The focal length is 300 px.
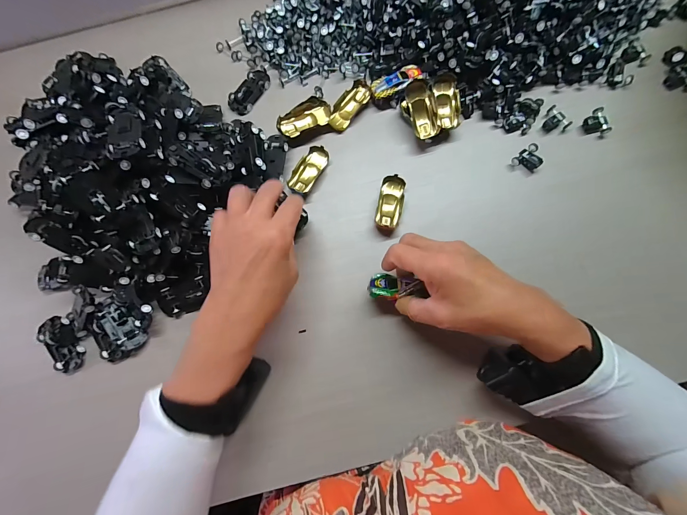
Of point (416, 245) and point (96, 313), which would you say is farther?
point (96, 313)

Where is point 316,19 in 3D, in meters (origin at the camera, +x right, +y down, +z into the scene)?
(-0.035, -0.303, 0.382)

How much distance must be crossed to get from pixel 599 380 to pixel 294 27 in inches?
19.20

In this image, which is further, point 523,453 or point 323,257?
point 323,257

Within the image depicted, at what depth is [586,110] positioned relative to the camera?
1.192 ft

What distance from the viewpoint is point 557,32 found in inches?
14.30

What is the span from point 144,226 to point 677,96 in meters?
0.641

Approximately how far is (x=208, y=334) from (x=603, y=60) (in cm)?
52.6

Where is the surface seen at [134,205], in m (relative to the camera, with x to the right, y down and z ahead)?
(-0.202, -0.051, 0.290)

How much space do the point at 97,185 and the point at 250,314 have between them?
18.3 centimetres

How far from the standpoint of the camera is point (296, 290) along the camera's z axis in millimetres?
329

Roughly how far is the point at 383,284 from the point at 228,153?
229 mm

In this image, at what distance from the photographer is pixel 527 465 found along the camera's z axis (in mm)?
204

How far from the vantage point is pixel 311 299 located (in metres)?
0.332

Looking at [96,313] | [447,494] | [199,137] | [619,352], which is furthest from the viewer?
[199,137]

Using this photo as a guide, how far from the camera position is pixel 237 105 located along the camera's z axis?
1.248 ft

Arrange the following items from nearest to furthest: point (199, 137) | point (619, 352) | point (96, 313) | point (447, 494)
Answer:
point (447, 494)
point (619, 352)
point (96, 313)
point (199, 137)

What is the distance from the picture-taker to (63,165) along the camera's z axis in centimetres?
25.0

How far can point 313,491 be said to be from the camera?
24.0 centimetres

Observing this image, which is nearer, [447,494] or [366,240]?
[447,494]

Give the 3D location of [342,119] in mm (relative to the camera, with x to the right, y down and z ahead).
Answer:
(-1, -173, 375)

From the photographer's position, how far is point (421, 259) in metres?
0.249

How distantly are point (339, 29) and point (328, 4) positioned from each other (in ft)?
0.129
